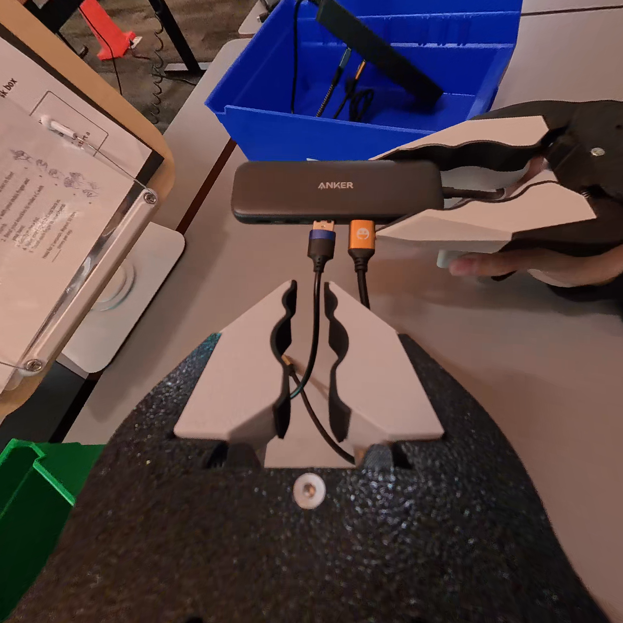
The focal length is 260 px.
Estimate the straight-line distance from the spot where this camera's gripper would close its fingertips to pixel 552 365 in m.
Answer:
0.233

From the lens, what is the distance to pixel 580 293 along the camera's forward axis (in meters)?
0.207

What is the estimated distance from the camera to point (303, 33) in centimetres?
37.9

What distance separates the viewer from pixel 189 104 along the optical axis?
20.02 inches

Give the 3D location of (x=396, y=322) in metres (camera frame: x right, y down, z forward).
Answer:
(0.089, 0.011, 0.275)

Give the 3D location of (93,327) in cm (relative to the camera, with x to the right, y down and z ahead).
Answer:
(-30.9, 2.2, 37.0)

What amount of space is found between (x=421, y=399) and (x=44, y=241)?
329 millimetres

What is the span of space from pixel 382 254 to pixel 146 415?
0.284 meters

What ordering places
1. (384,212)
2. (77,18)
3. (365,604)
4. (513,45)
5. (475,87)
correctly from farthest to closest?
(77,18) > (475,87) > (513,45) > (384,212) > (365,604)

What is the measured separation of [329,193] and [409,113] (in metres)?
0.324

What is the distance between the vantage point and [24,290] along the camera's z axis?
0.228 meters

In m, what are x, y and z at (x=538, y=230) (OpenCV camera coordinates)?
(0.110, -0.039, 0.126)

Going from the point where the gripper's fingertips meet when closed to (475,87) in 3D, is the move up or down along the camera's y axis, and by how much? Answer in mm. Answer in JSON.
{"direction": "up", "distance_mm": 273}

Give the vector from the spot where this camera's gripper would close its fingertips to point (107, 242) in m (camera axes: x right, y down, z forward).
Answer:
(-0.205, -0.055, 0.110)

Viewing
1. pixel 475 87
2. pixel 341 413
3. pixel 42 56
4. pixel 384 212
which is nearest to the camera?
pixel 341 413

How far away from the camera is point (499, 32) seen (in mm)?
289

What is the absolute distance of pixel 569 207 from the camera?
0.129 meters

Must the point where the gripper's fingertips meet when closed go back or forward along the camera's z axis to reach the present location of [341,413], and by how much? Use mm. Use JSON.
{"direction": "back", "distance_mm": 81}

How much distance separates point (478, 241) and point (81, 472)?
1.101ft

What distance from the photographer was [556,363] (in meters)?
0.229

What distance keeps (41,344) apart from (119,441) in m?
0.262

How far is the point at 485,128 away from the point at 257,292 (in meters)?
0.259

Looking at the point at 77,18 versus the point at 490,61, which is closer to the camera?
the point at 490,61

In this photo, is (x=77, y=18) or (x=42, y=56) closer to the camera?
(x=42, y=56)

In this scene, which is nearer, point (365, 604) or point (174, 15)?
point (365, 604)

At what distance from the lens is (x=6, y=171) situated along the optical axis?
0.719 ft

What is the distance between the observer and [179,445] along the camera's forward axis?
61 millimetres
